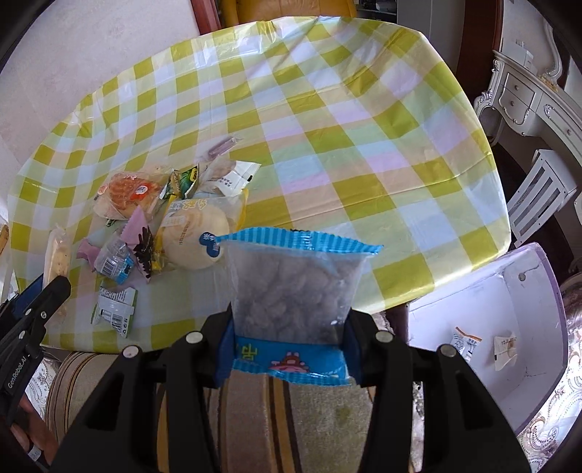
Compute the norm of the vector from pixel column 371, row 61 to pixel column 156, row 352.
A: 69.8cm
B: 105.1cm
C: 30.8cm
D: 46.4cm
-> D: 46.4cm
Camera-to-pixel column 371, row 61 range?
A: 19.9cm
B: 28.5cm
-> B: 28.5cm
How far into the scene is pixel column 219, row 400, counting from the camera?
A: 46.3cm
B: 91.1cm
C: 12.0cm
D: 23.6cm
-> C: 12.0cm
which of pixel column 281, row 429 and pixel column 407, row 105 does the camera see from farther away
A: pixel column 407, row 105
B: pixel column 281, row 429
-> A: pixel column 407, row 105
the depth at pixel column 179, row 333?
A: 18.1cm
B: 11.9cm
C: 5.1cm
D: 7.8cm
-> A: 18.1cm
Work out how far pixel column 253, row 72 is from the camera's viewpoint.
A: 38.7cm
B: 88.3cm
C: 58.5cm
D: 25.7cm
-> A: 38.7cm
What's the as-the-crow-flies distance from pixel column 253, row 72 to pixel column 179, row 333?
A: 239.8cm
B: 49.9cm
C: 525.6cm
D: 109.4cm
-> B: 49.9cm
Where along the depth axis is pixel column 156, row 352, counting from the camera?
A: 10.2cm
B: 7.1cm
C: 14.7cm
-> B: 7.1cm
